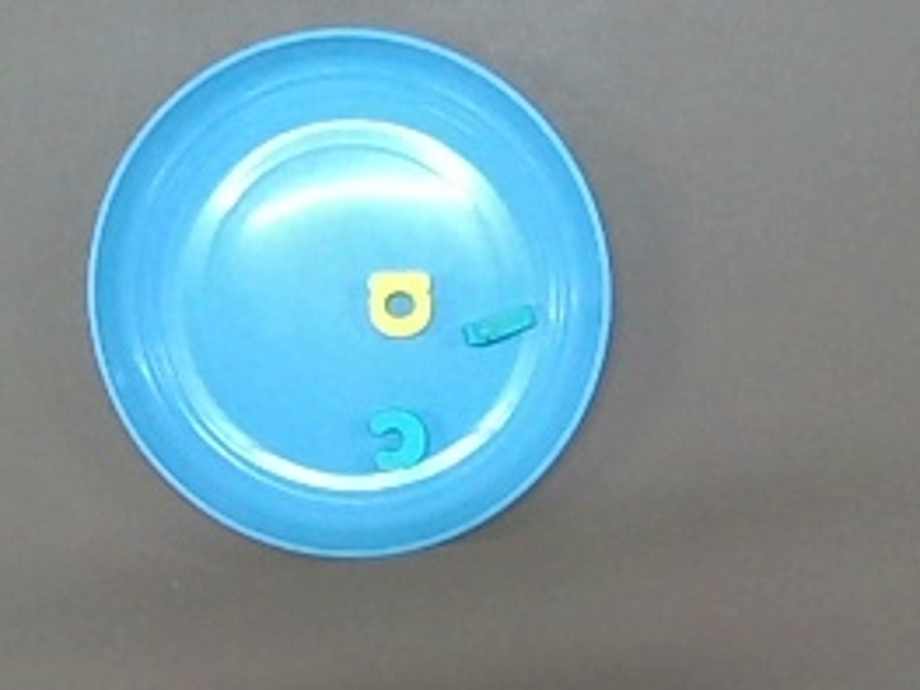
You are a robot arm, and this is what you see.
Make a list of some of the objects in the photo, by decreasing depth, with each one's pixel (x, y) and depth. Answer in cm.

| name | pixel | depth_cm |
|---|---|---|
| teal plastic piece | [404, 429] | 53.8 |
| yellow letter | [400, 306] | 53.1 |
| blue plate | [348, 292] | 53.0 |

